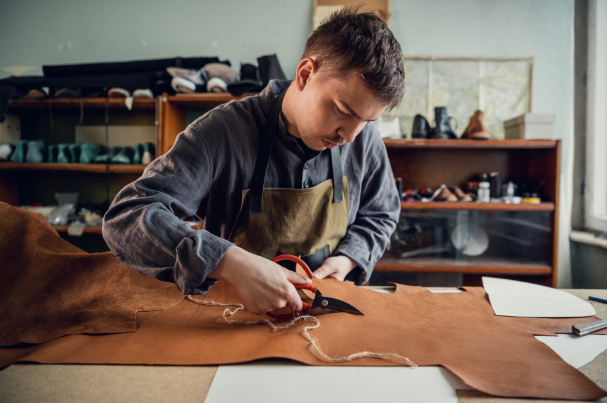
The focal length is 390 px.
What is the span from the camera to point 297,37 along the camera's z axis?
9.65ft

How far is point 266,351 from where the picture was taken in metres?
0.68

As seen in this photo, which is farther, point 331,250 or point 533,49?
point 533,49

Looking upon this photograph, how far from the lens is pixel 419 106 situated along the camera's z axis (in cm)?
290

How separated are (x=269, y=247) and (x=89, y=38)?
2.78 m

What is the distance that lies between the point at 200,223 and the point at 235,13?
163 centimetres

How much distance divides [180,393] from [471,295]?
2.61 feet

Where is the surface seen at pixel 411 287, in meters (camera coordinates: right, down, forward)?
(0.31, 0.25, 1.12)

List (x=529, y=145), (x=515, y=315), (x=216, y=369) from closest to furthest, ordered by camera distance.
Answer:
(x=216, y=369)
(x=515, y=315)
(x=529, y=145)

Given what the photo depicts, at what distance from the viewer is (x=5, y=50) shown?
3.05 metres

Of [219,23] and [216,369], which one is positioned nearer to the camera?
[216,369]

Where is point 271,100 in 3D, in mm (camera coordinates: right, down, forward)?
(-101, -320, 1226)

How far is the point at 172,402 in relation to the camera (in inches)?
22.0

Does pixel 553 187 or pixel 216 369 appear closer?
pixel 216 369

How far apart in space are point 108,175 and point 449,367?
2965 mm

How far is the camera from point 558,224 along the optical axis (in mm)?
2523

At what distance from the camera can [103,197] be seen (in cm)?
312

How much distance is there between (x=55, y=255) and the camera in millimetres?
907

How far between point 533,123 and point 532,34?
0.85 m

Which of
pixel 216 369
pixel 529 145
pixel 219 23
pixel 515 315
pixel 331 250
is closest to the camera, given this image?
pixel 216 369

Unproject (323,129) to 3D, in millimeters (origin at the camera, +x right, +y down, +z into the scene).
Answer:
(52, -188, 1001)

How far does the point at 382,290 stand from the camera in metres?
1.11

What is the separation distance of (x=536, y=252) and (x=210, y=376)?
8.51 feet
